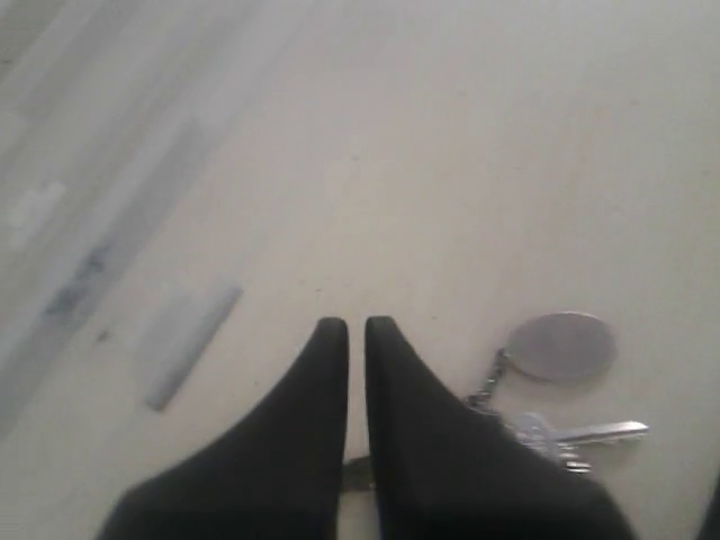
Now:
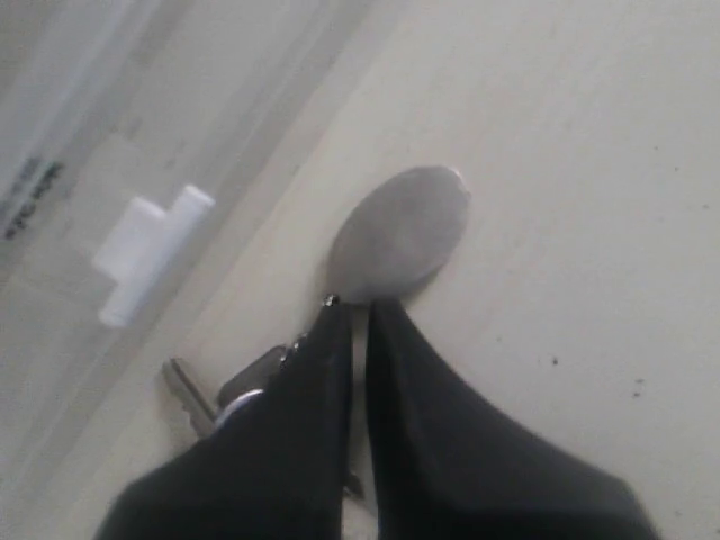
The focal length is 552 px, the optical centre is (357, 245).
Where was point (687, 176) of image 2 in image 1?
[324, 199]
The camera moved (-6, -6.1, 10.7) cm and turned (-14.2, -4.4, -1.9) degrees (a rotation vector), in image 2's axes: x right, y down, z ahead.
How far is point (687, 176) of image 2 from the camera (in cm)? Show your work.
In image 1: (324, 199)
Lens distortion: small
Without the rotation = (324, 199) rotated by (14.2, 4.4, 1.9) degrees = (370, 55)
Shift in x = 370 - 687 = -317 px
Pixels from centre = 370 - 357 = 13 px
Depth = (focal length × move right - pixels from centre × move ahead) / shift = (552 × (-6) - 13 × 10.7) / (-317) = (-3312 - 139.1) / (-317) = -3451.1 / (-317) = 10.9 cm
